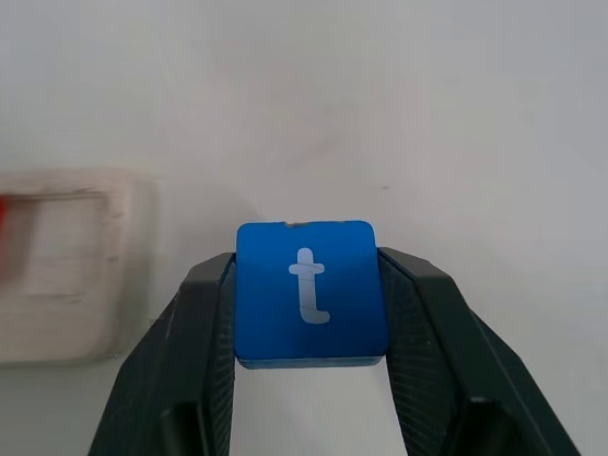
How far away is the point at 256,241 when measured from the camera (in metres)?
0.10

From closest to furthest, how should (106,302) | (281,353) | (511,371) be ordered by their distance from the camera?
(511,371) → (281,353) → (106,302)

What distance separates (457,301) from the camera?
7.3cm

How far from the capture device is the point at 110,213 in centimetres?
13.6

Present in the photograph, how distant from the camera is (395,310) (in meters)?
0.09

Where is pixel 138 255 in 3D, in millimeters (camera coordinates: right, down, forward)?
(-50, 8, 129)

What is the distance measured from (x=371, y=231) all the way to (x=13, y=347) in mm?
101

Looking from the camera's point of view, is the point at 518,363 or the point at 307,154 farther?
the point at 307,154

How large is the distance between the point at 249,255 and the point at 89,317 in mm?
56

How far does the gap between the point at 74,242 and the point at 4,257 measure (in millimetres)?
21

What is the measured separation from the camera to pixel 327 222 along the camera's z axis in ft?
0.34

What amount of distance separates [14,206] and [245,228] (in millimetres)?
88

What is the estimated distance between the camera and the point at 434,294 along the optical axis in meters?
0.07

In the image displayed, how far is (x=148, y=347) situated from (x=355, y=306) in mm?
43

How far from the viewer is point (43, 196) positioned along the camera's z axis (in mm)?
138

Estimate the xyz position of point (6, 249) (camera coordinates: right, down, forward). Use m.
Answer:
(-0.093, 0.007, 0.129)

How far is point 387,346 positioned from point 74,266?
0.316 ft

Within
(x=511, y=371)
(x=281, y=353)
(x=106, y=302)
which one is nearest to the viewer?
(x=511, y=371)

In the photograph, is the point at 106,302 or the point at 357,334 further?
the point at 106,302

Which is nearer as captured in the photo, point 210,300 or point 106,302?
point 210,300

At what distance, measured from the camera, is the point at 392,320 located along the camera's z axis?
0.09m

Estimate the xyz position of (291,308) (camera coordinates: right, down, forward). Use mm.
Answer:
(-3, 17, 91)

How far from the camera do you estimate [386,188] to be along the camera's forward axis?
0.15 metres
